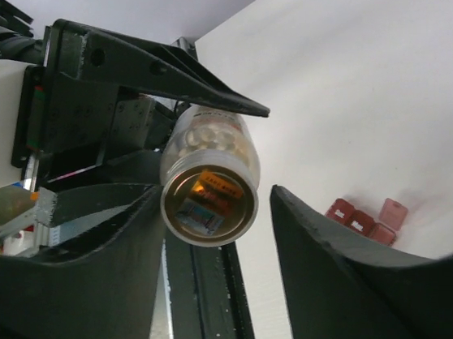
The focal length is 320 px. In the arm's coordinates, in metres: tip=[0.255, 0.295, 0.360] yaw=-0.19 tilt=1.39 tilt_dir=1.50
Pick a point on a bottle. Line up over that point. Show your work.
Bottle: pixel (210, 161)
Spot straight below the gripper: (219, 191)
Offset right in the picture ≈ 0.012 m (as if seen from straight overhead; perspective puts the point's pixel left of the landing spot)
Offset up in the picture ≈ 0.001 m
Picture right, in the arm's axes = (cos(yaw), sin(yaw)) = (cos(-0.19), sin(-0.19)) = (0.982, -0.189)
Picture up, in the arm's axes = (-sin(yaw), cos(yaw)) = (0.189, 0.982)
Move = offset right × picture right + offset up × picture up = 0.012 × (0.982, -0.189) + 0.001 × (0.189, 0.982) = (0.012, -0.001) m
New position = tip + move = (0.255, 0.295) + (0.012, -0.001) = (0.267, 0.294) m
Length of the move = √(0.012² + (-0.001)²) = 0.012 m
Lined up to begin with (within 0.02 m)? 0.012 < 0.02, so yes
